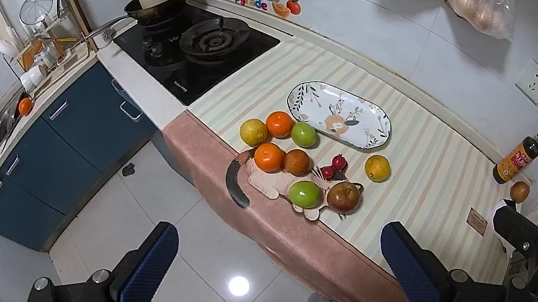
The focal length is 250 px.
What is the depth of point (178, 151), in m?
0.609
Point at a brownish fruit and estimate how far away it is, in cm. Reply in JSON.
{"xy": [295, 162], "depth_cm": 51.2}
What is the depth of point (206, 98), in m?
0.670
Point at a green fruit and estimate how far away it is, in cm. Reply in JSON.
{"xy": [304, 194], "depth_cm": 47.9}
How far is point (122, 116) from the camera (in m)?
1.200
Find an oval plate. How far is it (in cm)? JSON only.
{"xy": [340, 114], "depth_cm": 62.6}
